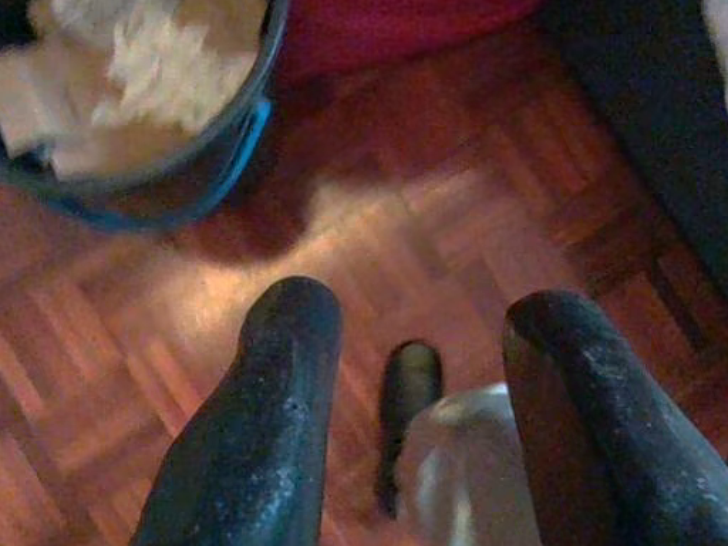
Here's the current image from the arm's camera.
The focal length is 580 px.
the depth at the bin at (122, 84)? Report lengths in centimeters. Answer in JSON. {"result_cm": 52.3}
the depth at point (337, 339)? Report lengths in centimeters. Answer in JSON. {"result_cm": 9.3}
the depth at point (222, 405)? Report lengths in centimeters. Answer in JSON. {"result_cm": 6.6}
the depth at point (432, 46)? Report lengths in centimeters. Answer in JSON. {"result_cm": 66.4}
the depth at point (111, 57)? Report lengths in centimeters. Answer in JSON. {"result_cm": 53.6}
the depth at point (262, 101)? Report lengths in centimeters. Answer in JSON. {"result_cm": 39.9}
